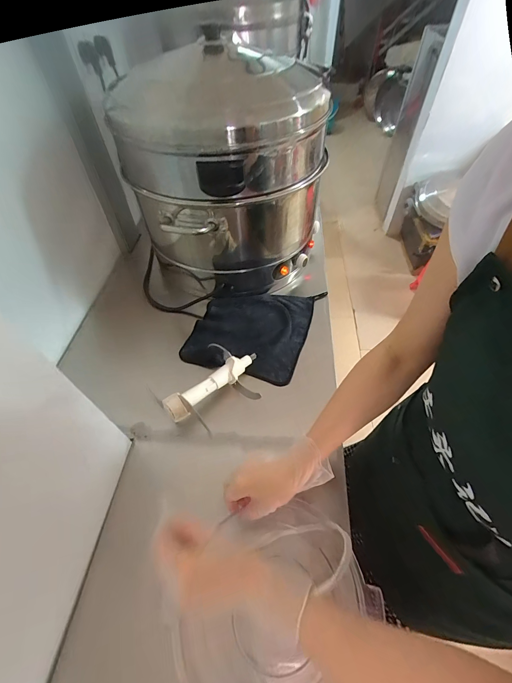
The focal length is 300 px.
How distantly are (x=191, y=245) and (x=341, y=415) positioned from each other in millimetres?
815

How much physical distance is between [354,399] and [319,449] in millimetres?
85

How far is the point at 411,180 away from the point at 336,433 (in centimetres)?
224.9

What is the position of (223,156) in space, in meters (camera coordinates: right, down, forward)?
(-0.062, -0.350, 0.570)

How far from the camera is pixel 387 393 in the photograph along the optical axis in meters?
0.412

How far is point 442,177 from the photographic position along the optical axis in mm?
1811

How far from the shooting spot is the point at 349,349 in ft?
5.370

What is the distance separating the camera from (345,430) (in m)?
0.419

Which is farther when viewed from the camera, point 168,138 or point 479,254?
point 168,138

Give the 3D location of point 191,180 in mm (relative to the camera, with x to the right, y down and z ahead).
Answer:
(-143, -355, 666)

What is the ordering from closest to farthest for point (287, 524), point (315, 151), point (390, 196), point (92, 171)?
point (287, 524) → point (315, 151) → point (92, 171) → point (390, 196)

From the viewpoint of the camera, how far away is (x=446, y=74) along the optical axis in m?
1.626

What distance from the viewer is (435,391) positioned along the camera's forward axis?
1.022 ft

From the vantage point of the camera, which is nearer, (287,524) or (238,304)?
(287,524)

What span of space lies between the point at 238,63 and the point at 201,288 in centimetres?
54.8

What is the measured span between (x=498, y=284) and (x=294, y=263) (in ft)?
2.128

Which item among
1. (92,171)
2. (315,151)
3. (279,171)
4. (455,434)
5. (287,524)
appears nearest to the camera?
(455,434)

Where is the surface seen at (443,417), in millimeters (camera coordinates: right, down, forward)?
(186, 75, 300)

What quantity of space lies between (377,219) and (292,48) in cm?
154.6

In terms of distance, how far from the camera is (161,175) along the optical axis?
637 millimetres

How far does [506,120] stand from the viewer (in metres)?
1.852

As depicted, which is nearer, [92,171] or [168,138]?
[168,138]

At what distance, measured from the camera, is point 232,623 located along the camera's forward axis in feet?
1.044
